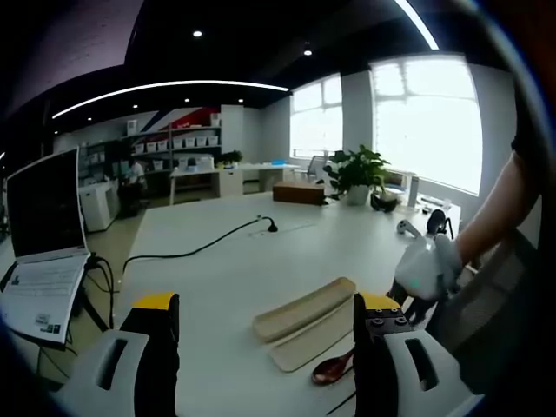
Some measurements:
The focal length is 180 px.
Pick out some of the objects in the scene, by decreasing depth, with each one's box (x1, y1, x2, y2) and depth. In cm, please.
white storage bin: [196, 136, 208, 147]; 490.1 cm
office chair: [295, 151, 328, 182]; 329.9 cm
brown cardboard box: [273, 182, 324, 205]; 106.2 cm
green potted plant: [323, 144, 388, 205]; 100.1 cm
small dark plant pot: [370, 194, 399, 213]; 97.5 cm
wooden tray: [253, 277, 356, 342]; 29.2 cm
wooden tray: [270, 297, 354, 373]; 23.1 cm

